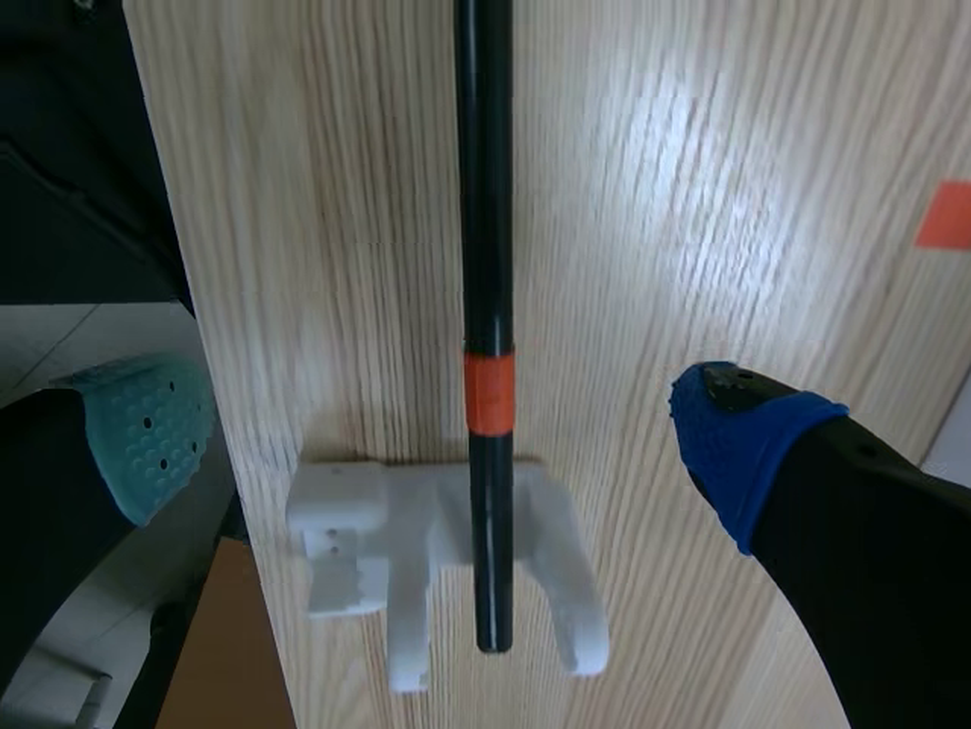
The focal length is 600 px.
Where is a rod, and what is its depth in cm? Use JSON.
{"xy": [483, 22], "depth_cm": 10.8}
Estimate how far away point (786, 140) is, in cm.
14.5
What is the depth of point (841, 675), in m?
0.074
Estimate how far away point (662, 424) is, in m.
0.189
